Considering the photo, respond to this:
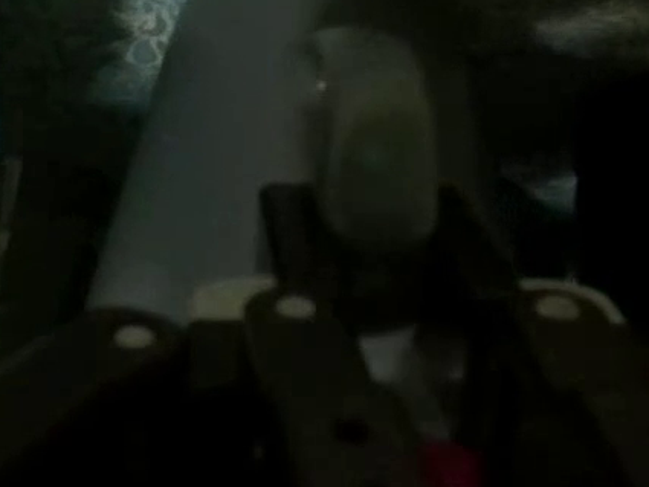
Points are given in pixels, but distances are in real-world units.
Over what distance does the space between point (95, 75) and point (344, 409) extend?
8.10 inches

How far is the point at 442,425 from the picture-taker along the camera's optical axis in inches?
5.88

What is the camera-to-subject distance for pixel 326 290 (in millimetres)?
139

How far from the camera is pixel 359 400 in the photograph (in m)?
0.10

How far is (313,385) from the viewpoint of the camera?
109 mm

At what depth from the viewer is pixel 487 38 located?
26.1cm

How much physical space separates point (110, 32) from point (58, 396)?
0.563 ft

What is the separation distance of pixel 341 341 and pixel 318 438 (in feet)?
0.07

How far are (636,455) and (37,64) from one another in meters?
0.22

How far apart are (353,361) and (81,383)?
27 mm

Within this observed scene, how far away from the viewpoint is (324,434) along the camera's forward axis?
0.10 meters

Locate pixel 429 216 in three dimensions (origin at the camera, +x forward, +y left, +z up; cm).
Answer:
(15.7, -1.4, 0.4)

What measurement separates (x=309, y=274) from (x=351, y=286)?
0.01 meters

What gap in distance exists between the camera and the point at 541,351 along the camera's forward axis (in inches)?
4.87

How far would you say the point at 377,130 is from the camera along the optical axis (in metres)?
0.16

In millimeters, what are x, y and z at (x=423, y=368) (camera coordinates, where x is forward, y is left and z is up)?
(156, -13, -17)

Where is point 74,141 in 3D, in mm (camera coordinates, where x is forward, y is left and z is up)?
(341, 78, 32)

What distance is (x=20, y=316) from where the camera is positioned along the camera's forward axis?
331mm
